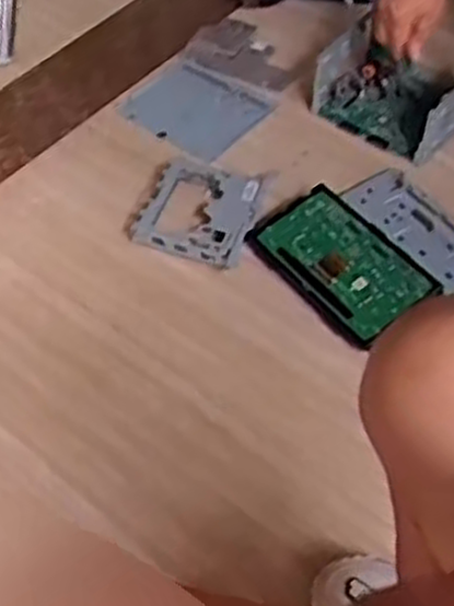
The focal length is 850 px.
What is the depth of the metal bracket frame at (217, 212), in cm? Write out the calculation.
Opposite edges: (151, 190), (253, 226)
Real size: about 13.4 cm
Size in pixels = sqrt((253 - 151)^2 + (226 - 190)^2) = 108 px
Distance from the camera = focal length * real size / size in pixels = 850 * 13.4 / 108 = 105.5 cm
